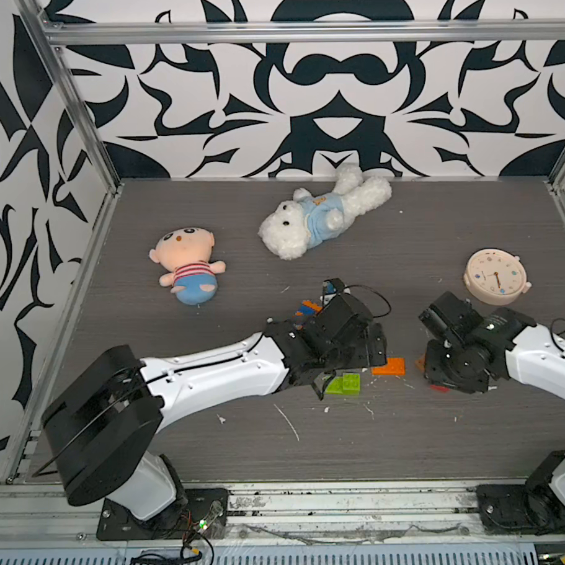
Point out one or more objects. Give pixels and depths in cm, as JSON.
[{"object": "lime green 2x2 lego brick", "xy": [350, 381], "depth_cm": 86.8}, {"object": "plush doll striped shirt", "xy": [188, 250], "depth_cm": 99.0}, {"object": "white teddy bear blue shirt", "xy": [296, 224], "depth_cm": 102.4}, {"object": "white slotted cable duct", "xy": [99, 563], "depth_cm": 71.2}, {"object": "pink round toy clock", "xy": [491, 273], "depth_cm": 102.4}]
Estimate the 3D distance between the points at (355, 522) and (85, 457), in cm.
49.1
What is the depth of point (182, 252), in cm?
98.0
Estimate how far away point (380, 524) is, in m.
0.75
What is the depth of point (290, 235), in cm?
102.0
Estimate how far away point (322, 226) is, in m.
1.01
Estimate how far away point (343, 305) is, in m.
0.64
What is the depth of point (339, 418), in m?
0.85
